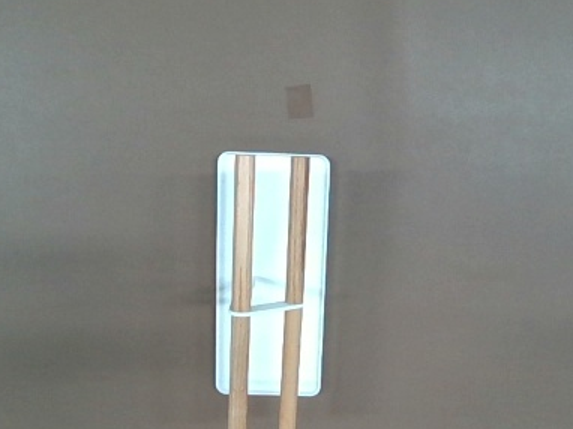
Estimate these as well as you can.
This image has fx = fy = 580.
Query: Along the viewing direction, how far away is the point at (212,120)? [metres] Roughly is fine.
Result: 0.56 metres.
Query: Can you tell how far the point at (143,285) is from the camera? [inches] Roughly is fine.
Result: 22 inches.
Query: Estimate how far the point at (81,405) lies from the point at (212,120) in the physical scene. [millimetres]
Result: 315 millimetres.
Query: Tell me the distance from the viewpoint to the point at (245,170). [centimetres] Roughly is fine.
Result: 43 centimetres.
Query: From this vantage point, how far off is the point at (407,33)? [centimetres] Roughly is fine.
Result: 55 centimetres.
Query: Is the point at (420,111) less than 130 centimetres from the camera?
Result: Yep.
